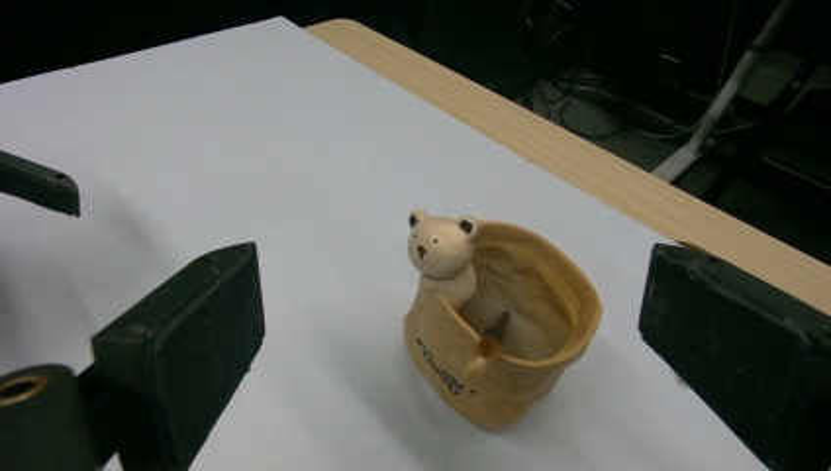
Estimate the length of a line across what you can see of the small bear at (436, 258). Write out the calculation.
True span ≈ 2.3 cm
Opposite edges: (411, 257), (470, 261)
Apparent span = √((470 - 411)² + (261 - 257)²) = 59 px
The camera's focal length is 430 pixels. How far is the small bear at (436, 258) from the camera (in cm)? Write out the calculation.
Distance = focal length × true span / apparent span = 430 × 2.3 / 59 = 16.8 cm
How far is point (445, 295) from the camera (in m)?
0.176
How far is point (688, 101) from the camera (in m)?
1.729
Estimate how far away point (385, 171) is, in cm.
35.2
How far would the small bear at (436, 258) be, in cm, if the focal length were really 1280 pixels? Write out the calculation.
Distance = focal length × true span / apparent span = 1280 × 2.3 / 59 = 49.9 cm
